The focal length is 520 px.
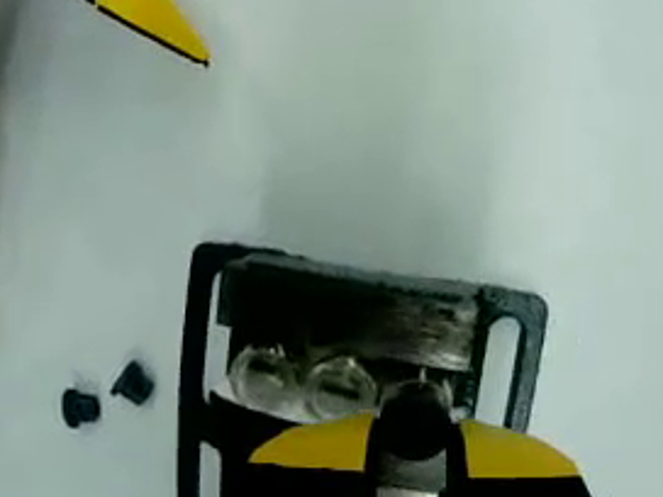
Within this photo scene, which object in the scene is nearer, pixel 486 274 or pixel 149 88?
pixel 486 274

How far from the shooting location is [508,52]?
18.3cm

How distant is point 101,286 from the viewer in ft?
0.72

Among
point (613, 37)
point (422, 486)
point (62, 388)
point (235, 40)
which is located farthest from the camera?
point (62, 388)

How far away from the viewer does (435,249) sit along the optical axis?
190 millimetres

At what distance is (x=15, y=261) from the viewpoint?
0.23 meters

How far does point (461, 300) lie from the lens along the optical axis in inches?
5.92

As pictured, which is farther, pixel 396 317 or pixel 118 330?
pixel 118 330

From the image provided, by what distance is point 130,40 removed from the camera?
0.22 meters

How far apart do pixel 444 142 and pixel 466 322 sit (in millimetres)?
75

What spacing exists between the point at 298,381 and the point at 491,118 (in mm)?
118

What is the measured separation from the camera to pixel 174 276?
0.691 ft

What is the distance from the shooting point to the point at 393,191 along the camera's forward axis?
19.3 centimetres

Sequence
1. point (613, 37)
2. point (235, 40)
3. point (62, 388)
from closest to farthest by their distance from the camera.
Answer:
1. point (613, 37)
2. point (235, 40)
3. point (62, 388)

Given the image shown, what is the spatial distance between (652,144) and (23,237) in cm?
28.9

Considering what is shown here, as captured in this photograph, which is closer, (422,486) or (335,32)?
(422,486)

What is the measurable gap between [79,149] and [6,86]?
0.238 ft

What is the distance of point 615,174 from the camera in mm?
176

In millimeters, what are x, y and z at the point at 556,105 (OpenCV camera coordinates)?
(86, -54, 180)

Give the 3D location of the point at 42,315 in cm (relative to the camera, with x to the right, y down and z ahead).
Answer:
(-14.2, 3.7, 22.6)

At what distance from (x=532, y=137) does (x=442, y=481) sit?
12.7 centimetres

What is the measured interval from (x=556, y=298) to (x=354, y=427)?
0.364 feet

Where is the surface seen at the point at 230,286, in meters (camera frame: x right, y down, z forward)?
(-0.031, 0.012, 0.159)
